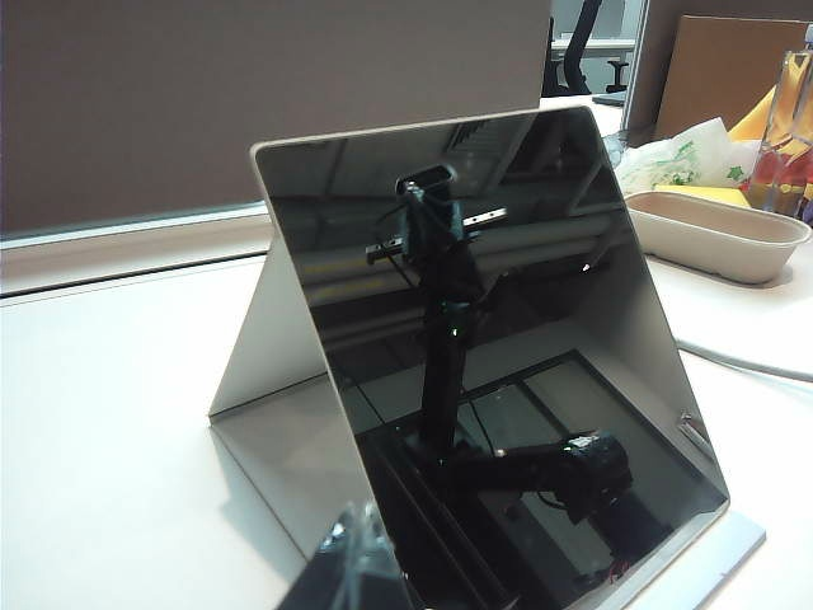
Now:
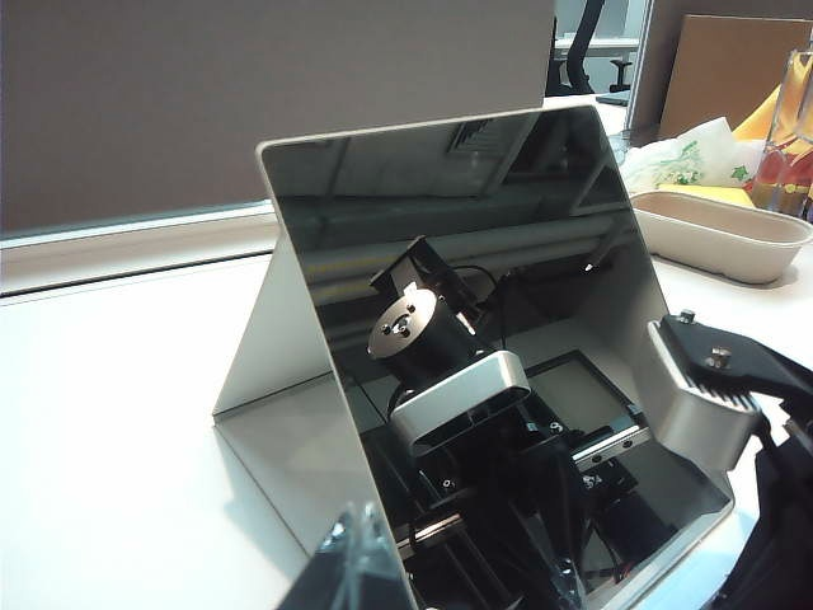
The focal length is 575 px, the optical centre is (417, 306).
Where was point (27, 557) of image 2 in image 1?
[23, 559]
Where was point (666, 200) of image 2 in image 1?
[662, 200]
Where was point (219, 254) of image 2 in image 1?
[213, 255]
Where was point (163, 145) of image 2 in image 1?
[159, 146]
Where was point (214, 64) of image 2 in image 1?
[210, 65]
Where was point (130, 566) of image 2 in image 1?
[126, 567]
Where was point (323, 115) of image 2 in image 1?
[319, 115]
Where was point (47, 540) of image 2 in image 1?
[43, 542]
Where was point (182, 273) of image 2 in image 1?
[177, 274]
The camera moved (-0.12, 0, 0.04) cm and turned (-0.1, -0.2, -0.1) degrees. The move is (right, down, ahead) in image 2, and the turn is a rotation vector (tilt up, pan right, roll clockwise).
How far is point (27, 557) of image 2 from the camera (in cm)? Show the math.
In image 1: (23, 559)
Lens distortion: small
Without the rotation = (23, 559) rotated by (0.1, 0.2, 0.1) degrees = (26, 557)
Disparity in x = 26 − 27 = -1 px, too small to triangulate
Estimated depth ≈ 28.0 cm
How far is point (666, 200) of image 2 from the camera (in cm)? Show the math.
In image 1: (662, 200)
Lens distortion: small
Without the rotation = (662, 200) rotated by (0.1, 0.2, 0.1) degrees = (665, 199)
Disparity in x = 665 − 666 = -1 px, too small to triangulate
Estimated depth ≈ 69.4 cm
